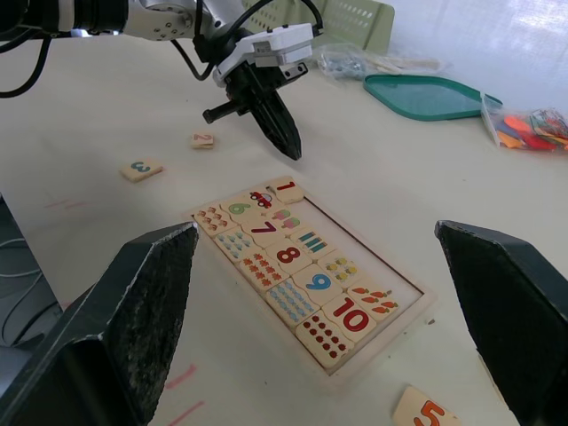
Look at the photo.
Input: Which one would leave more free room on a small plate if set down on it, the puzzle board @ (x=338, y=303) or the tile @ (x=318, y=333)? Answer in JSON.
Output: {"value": "the tile"}
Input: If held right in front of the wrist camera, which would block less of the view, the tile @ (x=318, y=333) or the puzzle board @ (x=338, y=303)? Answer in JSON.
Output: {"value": "the tile"}
